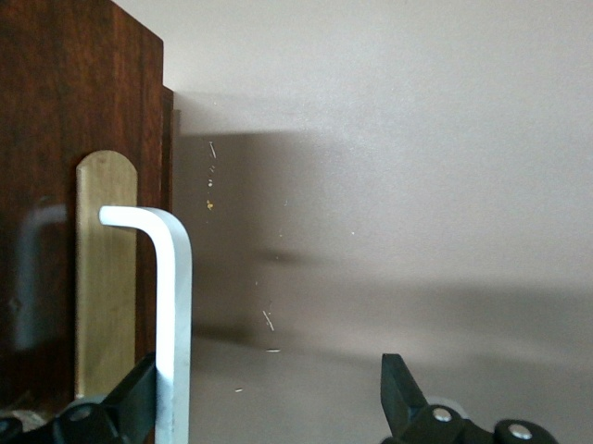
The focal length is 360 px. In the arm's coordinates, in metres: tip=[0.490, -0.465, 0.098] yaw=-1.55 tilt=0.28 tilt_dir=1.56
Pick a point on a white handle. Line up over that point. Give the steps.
White handle: pixel (159, 224)
Spot straight below the gripper: (326, 297)
Error right in the image ≈ -0.035 m
Error up in the image ≈ 0.066 m
Image right, in the arm's axes = (cos(yaw), sin(yaw)) = (cos(-1.55), sin(-1.55)) = (0.021, -1.000)
Image up, in the arm's axes = (-sin(yaw), cos(yaw)) = (1.000, 0.021)
Move = error right × image right + error up × image up = -0.035 × (0.021, -1.000) + 0.066 × (1.000, 0.021) = (0.065, 0.036) m
New position = tip + move = (0.490, -0.465) + (0.065, 0.036) = (0.555, -0.429) m
Length of the move = √(0.065² + 0.036²) = 0.074 m
Already lined up (within 0.02 m)? 0.074 ≥ 0.02, so no
